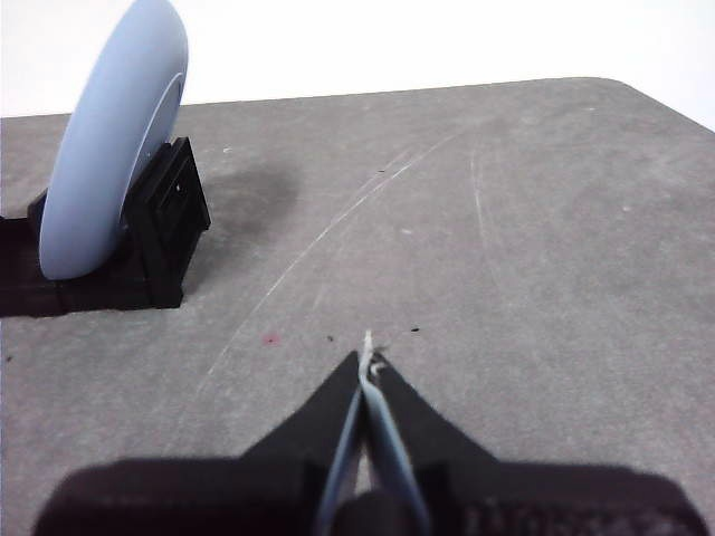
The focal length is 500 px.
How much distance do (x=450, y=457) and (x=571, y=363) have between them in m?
0.23

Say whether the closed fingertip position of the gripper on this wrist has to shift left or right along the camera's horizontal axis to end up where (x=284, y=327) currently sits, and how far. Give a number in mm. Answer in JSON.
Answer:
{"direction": "left", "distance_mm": 52}

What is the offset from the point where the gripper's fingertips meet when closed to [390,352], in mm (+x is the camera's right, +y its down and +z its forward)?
(14, 25, 163)

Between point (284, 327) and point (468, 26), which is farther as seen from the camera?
point (468, 26)

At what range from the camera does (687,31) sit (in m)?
0.72

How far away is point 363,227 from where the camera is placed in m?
0.42

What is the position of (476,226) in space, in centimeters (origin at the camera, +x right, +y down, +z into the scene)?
(9.0, -3.3, 41.1)

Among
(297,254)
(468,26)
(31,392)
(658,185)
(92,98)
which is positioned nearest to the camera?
(92,98)

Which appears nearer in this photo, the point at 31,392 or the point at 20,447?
the point at 20,447

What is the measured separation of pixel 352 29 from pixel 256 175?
1.016 ft

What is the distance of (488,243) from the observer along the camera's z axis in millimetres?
389

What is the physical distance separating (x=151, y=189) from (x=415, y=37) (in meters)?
0.52

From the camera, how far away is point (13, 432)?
258 millimetres

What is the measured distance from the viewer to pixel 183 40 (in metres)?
0.32

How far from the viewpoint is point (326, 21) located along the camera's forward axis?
2.253 ft

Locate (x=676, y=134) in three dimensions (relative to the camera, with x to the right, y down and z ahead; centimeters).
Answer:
(33.9, -14.4, 55.3)

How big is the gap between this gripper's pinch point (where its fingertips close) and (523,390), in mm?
164

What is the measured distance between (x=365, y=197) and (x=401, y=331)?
186 mm

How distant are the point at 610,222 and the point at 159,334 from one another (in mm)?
347

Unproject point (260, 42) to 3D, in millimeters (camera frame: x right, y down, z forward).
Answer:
(-145, -307, 696)

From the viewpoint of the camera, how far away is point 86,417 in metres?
0.27

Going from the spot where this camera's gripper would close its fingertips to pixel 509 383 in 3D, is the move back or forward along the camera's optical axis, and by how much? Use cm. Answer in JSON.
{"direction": "forward", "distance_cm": 14.0}

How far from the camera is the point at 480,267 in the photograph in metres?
0.36

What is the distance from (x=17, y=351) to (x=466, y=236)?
316 mm

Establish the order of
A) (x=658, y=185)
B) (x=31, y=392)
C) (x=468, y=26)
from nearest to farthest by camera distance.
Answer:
(x=31, y=392), (x=658, y=185), (x=468, y=26)

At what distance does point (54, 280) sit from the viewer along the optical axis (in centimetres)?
32.8

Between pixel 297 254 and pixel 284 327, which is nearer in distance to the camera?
pixel 284 327
